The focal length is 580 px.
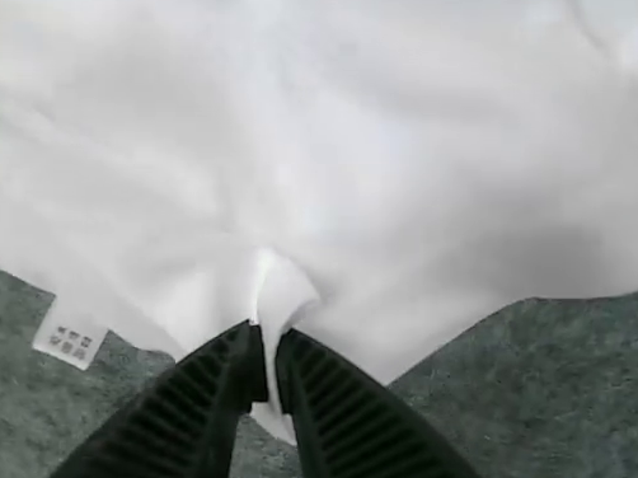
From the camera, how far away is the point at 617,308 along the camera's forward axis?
0.169 metres

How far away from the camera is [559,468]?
20.6 cm

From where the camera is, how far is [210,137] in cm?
14.5

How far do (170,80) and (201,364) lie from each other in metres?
0.068

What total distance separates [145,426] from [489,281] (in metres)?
0.101

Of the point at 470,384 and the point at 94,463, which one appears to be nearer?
the point at 94,463

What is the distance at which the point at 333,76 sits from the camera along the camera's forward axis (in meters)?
0.135

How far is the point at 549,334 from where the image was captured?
0.176 m

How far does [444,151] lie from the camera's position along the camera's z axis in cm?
14.0

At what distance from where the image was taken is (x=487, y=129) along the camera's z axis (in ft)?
0.448

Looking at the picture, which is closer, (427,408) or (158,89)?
(158,89)

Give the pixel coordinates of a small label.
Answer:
(70,340)

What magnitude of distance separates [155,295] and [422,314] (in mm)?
76

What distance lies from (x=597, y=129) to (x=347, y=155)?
5.8cm

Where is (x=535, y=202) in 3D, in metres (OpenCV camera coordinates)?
(0.054, -0.009, 0.145)

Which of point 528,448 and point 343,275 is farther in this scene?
point 528,448

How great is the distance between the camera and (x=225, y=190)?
151 millimetres

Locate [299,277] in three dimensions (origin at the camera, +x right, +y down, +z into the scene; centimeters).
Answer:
(-0.5, 1.0, 15.5)
